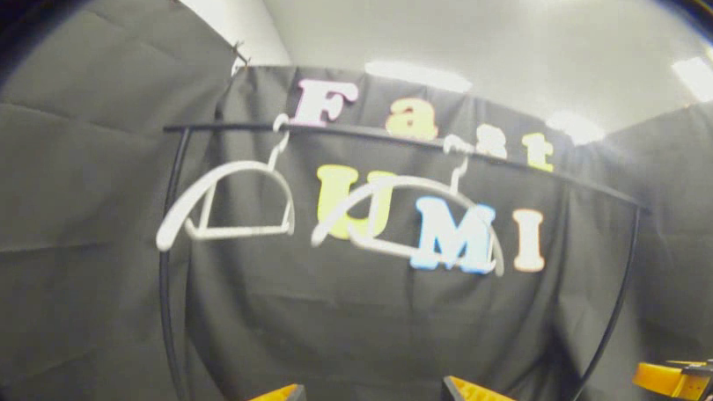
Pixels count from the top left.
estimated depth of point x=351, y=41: 2.99 metres
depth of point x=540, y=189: 1.25 metres
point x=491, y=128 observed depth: 1.33 metres
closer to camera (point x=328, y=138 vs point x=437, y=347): point x=437, y=347
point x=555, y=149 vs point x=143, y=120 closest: point x=143, y=120
